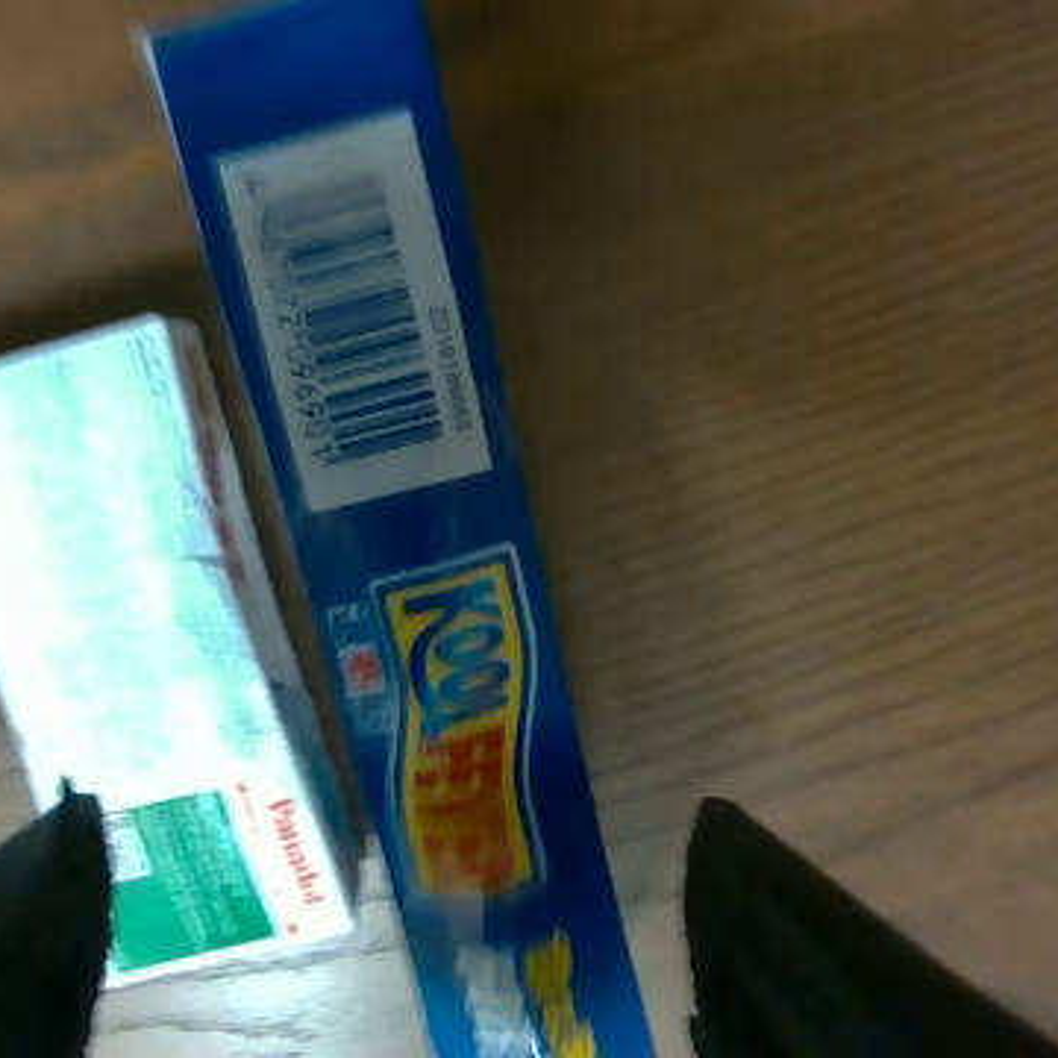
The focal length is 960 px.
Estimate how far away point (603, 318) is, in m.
0.187
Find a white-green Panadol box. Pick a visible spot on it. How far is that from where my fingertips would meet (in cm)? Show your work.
Where the fingertips would meet: pixel (394, 874), depth ~ 9.5 cm
White-green Panadol box: pixel (69, 439), depth ~ 16.6 cm
Ahead = object depth - fingertip depth = 16.6 - 9.5 = 7.1 cm
Right of the fingertips ~ -5.7 cm
Down from the fingertips ~ -5.0 cm
Straight-line distance = sqrt(ahead**2 + right**2 + down**2) = sqrt(7.1**2 + (-5.7)**2 + (-5.0)**2) = 10.4 cm
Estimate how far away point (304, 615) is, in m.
0.196
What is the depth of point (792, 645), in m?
0.195
